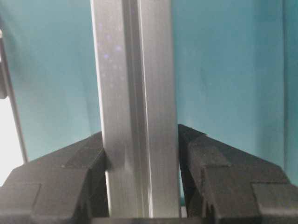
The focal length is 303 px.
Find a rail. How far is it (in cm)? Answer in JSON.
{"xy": [135, 93], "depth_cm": 10.9}
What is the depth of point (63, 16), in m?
0.491
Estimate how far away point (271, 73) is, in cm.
47.0
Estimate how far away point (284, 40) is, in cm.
45.4
